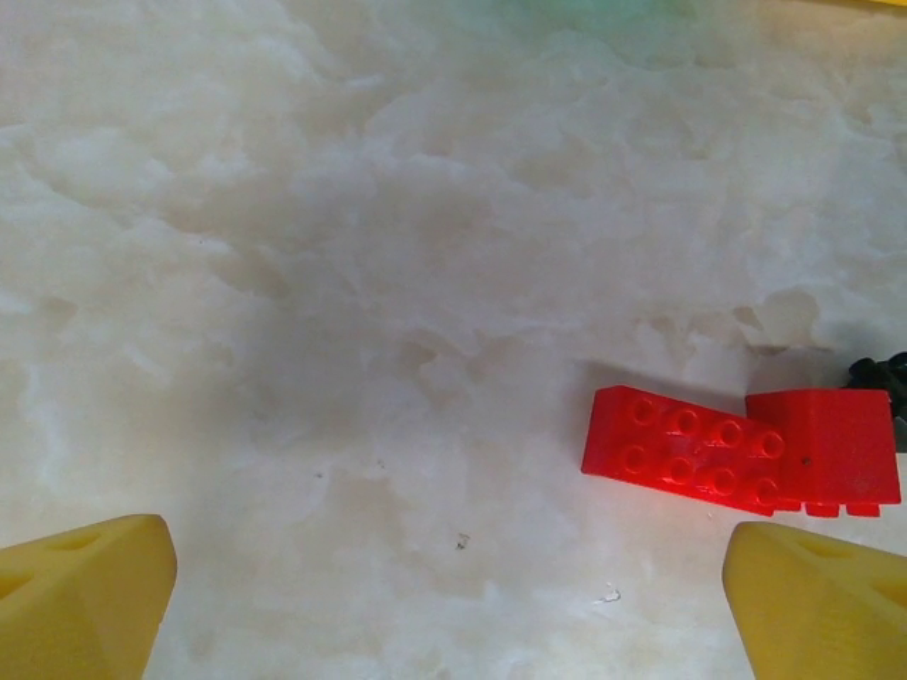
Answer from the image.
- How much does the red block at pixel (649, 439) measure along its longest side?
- 0.066 m
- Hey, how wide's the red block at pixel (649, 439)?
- 0.029 m
